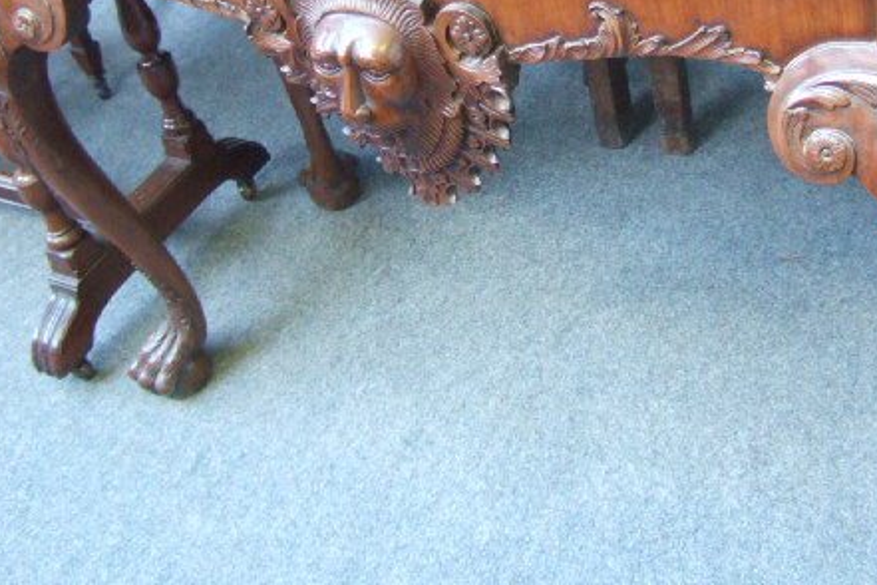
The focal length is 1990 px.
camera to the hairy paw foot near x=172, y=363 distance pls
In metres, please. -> Estimated at 3.0 metres.
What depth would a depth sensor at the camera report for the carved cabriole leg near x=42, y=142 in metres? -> Around 2.7 metres.
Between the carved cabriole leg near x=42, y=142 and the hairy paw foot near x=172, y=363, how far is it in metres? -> Roughly 0.4 metres.
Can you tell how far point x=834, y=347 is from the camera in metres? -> Depth: 2.8 metres.
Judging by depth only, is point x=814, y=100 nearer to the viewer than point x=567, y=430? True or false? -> True.
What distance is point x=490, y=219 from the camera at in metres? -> Around 3.2 metres.
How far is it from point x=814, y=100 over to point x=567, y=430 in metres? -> It comes to 0.9 metres.
